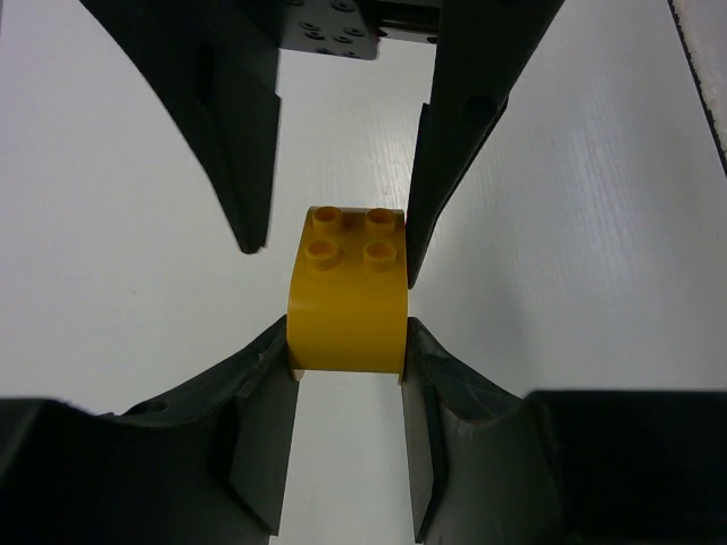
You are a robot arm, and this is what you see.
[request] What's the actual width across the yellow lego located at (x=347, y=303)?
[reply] 3.2 centimeters, roughly.
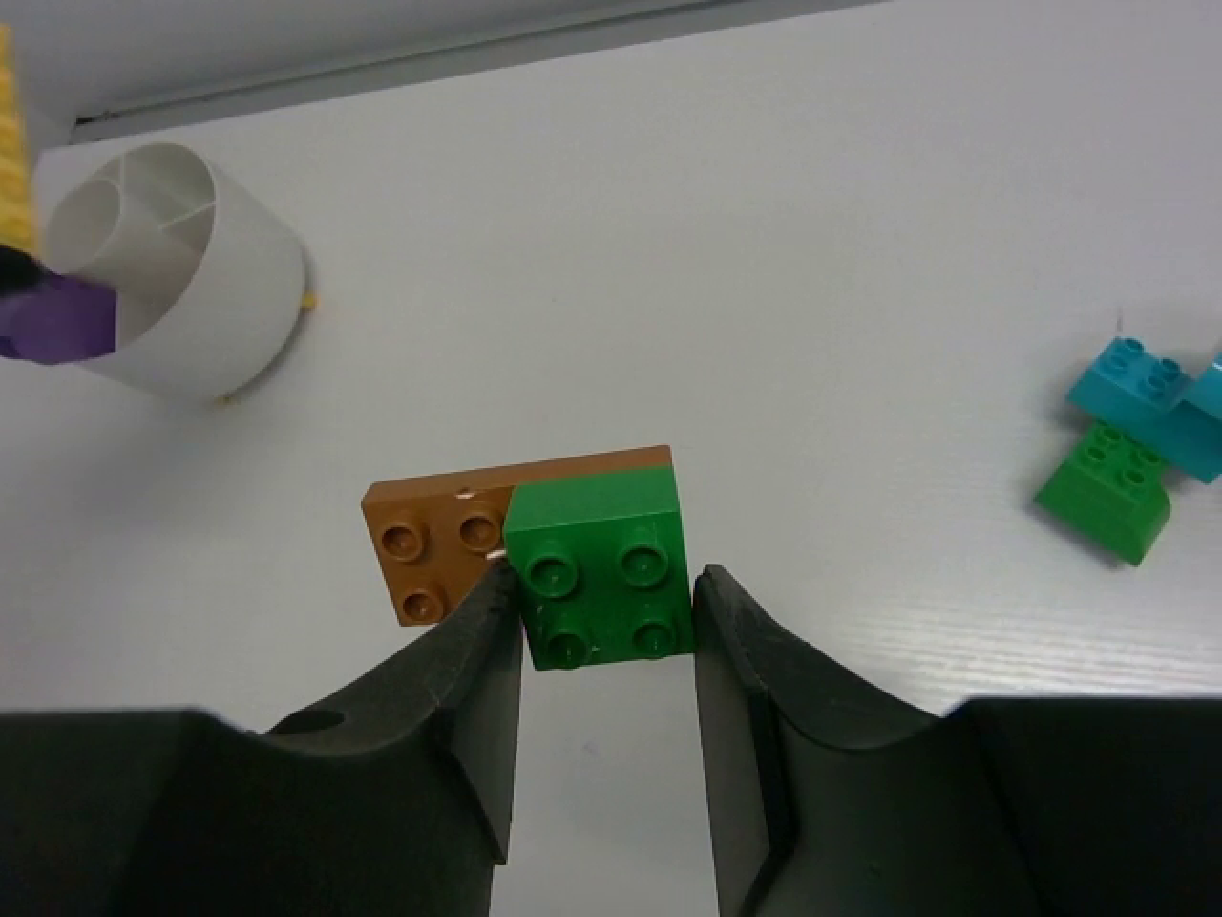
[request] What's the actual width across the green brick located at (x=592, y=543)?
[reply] 2.9 centimeters, roughly.
